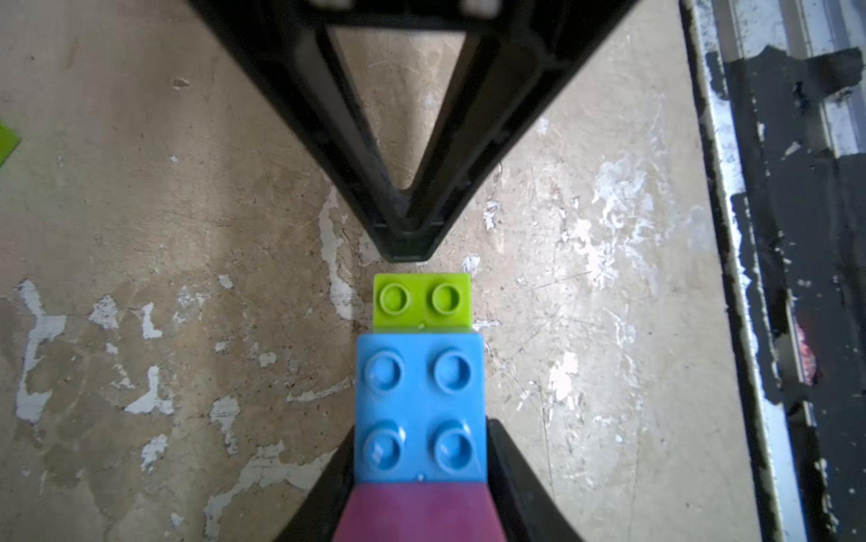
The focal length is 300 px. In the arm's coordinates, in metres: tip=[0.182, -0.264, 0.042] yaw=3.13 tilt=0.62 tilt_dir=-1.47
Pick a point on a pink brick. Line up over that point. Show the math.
Pink brick: at (417, 511)
Going straight down, the gripper lands at: (430, 437)
Error right in the image ≈ 0.000 m
Error up in the image ≈ -0.001 m
Image right, in the arm's axes = (cos(yaw), sin(yaw)) = (cos(3.13), sin(3.13)) = (-1.000, 0.012)
Image up, in the arm's axes = (-sin(yaw), cos(yaw)) = (-0.012, -1.000)
Move = error right × image right + error up × image up = 0.000 × (-1.000, 0.012) + (-0.001) × (-0.012, -1.000) = (0.000, 0.001) m
Target = tip + move = (0.182, -0.264) + (0.000, 0.001) = (0.182, -0.263) m
Distance to move = √(0.000² + 0.001²) = 0.001 m
Already lined up (within 0.02 m)? 0.001 < 0.02, so yes
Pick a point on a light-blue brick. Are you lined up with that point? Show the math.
Light-blue brick: at (420, 408)
Going straight down, the gripper lands at: (430, 437)
Error right in the image ≈ 0.000 m
Error up in the image ≈ 0.015 m
Image right, in the arm's axes = (cos(yaw), sin(yaw)) = (cos(3.13), sin(3.13)) = (-1.000, 0.012)
Image up, in the arm's axes = (-sin(yaw), cos(yaw)) = (-0.012, -1.000)
Move = error right × image right + error up × image up = 0.000 × (-1.000, 0.012) + 0.015 × (-0.012, -1.000) = (0.000, -0.015) m
Target = tip + move = (0.182, -0.264) + (0.000, -0.015) = (0.182, -0.279) m
Distance to move = √(0.000² + (-0.015)²) = 0.015 m
Lined up (within 0.02 m)? 0.015 < 0.02, so yes
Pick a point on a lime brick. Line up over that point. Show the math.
Lime brick: at (422, 301)
Going straight down, the gripper lands at: (430, 437)
Error right in the image ≈ -0.001 m
Error up in the image ≈ 0.040 m
Image right, in the arm's axes = (cos(yaw), sin(yaw)) = (cos(3.13), sin(3.13)) = (-1.000, 0.012)
Image up, in the arm's axes = (-sin(yaw), cos(yaw)) = (-0.012, -1.000)
Move = error right × image right + error up × image up = -0.001 × (-1.000, 0.012) + 0.040 × (-0.012, -1.000) = (0.001, -0.040) m
Target = tip + move = (0.182, -0.264) + (0.001, -0.040) = (0.183, -0.304) m
Distance to move = √(0.001² + (-0.040)²) = 0.040 m
Already lined up (within 0.02 m)? 0.040 ≥ 0.02, so no
